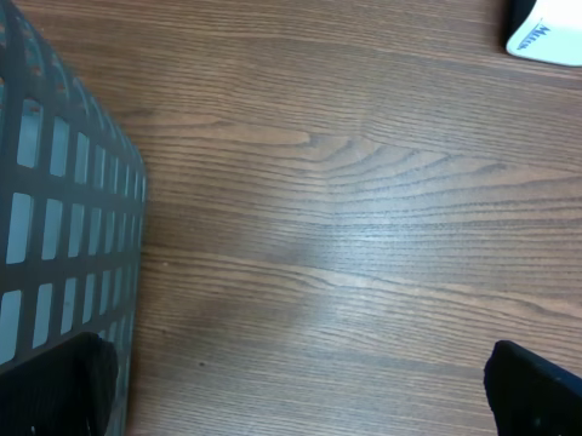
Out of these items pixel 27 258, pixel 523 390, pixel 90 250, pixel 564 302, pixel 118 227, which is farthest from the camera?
pixel 564 302

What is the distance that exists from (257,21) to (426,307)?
1.008 feet

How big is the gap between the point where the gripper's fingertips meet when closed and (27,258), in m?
0.12

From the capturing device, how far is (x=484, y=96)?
36.9cm

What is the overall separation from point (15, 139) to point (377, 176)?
0.29 meters

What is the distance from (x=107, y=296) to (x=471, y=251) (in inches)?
11.95

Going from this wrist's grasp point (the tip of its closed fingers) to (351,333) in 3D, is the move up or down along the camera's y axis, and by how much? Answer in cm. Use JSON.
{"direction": "down", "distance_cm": 7.0}

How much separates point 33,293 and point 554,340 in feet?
1.34

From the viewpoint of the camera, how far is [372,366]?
35.1 centimetres

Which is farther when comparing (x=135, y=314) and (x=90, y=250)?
(x=135, y=314)

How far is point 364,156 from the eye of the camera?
36.3 cm

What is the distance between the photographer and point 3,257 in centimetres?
13.2

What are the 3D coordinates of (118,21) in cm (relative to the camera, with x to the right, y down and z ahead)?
(-16.0, -18.3, 36.6)

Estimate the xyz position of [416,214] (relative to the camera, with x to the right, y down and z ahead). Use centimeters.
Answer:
(11.5, -0.3, 36.0)

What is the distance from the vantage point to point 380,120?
0.36 m

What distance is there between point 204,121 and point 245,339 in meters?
0.20

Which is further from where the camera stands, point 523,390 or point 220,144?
point 220,144

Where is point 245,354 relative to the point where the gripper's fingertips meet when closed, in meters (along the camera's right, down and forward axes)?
(-0.041, 0.087, 0.254)

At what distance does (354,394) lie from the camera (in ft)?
1.15

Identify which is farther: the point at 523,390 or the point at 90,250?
the point at 90,250

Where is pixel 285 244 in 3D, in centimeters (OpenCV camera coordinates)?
(-0.5, 2.3, 35.6)

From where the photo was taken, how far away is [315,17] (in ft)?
1.21

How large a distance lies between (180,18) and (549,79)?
0.36 meters

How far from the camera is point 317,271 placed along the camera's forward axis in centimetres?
35.5

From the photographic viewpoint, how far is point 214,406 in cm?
34.6

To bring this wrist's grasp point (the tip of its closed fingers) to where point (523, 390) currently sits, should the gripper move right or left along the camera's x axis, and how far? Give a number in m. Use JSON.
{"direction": "right", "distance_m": 0.048}

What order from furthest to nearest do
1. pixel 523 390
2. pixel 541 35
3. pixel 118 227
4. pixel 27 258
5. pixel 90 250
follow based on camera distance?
1. pixel 541 35
2. pixel 118 227
3. pixel 90 250
4. pixel 27 258
5. pixel 523 390
